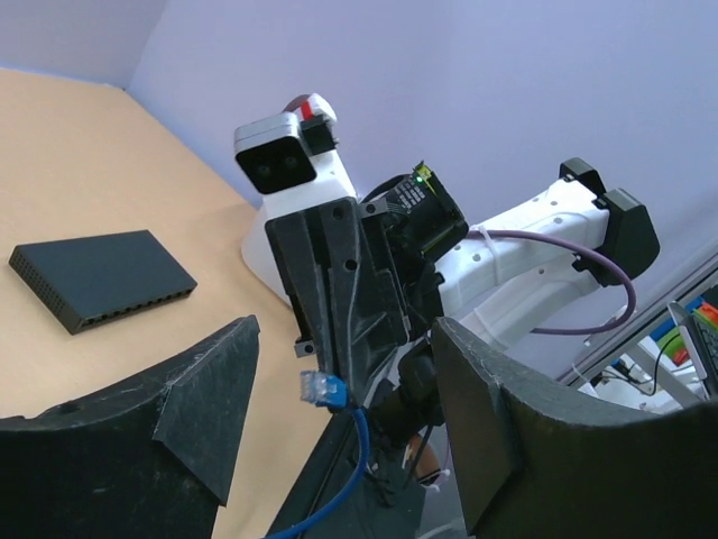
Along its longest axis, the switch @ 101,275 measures 6.2 inches.
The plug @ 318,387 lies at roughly 7.0 inches from the camera.
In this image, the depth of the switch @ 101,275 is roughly 17.4 inches.
